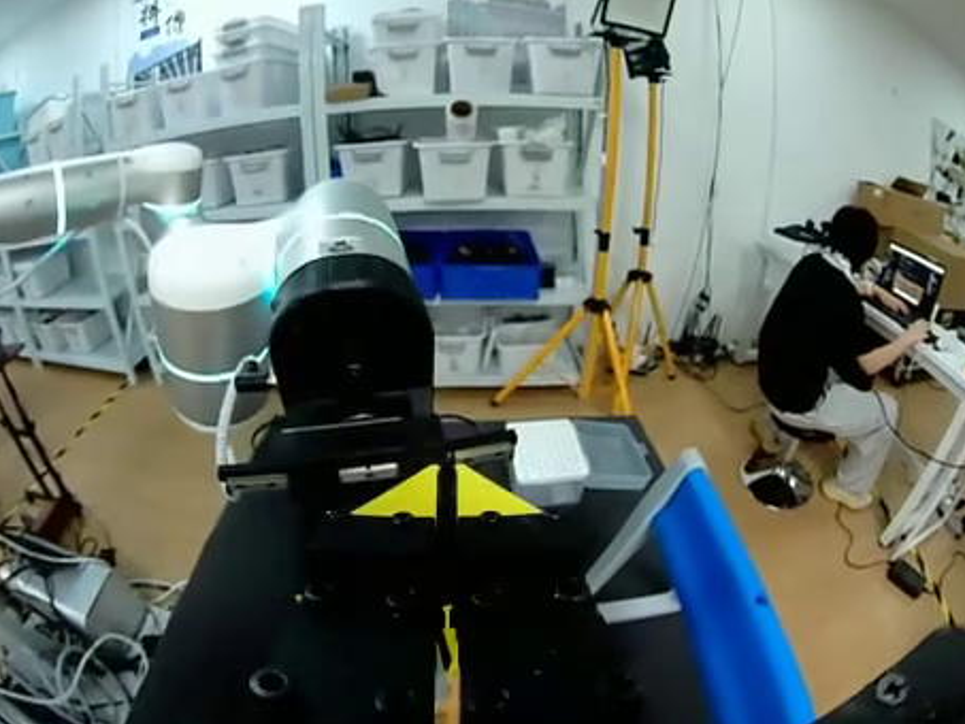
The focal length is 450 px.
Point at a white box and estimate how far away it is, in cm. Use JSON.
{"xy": [452, 162], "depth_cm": 161.8}
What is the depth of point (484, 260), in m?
1.958
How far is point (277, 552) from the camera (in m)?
0.517
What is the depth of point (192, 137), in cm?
210.0
